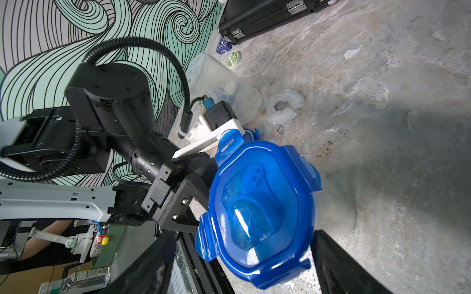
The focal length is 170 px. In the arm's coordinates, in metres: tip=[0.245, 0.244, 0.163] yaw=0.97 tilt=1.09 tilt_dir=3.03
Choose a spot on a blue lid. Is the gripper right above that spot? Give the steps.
Blue lid: at (255, 229)
Where the gripper would land: (241, 239)
Offset right in the picture ≈ 0.011 m
Offset up in the picture ≈ 0.005 m
Picture right, in the arm's axes = (cos(yaw), sin(yaw)) = (cos(0.97), sin(0.97)) = (0.565, 0.825)
Picture up, in the arm's axes = (-sin(yaw), cos(yaw)) = (-0.825, 0.565)
Move = offset right × picture right + offset up × picture up = 0.011 × (0.565, 0.825) + 0.005 × (-0.825, 0.565) = (0.002, 0.012) m
New position = tip + move = (0.245, 0.244) + (0.002, 0.012) = (0.247, 0.256) m
Distance to move = √(0.002² + 0.012²) = 0.012 m
Lined up (within 0.02 m)? 0.012 < 0.02, so yes
